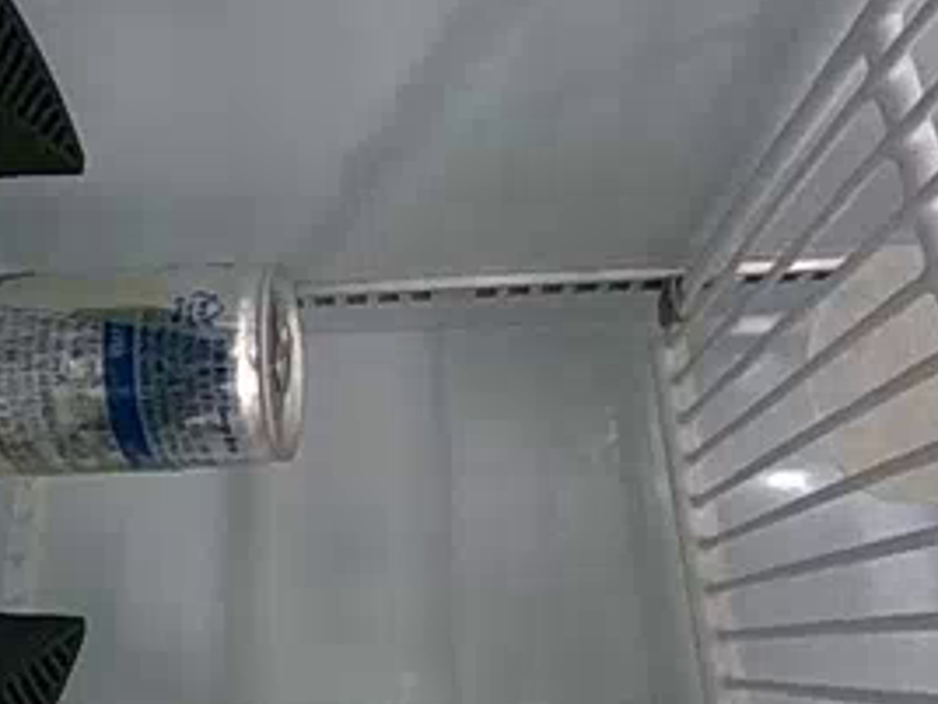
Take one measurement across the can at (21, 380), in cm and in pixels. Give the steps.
True size: about 5.0 cm
Opposite edges: (16, 276), (26, 476)
Size in the image = sqrt((26 - 16)^2 + (476 - 276)^2) = 200 px
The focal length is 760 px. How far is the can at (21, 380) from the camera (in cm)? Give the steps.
Depth = focal length * true size / size in the image = 760 * 5.0 / 200 = 19.0 cm
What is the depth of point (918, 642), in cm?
31.2
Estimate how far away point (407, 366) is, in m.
0.359
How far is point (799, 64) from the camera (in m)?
0.208
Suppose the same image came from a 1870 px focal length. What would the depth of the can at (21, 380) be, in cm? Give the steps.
Depth = focal length * true size / size in the image = 1870 * 5.0 / 200 = 46.8 cm
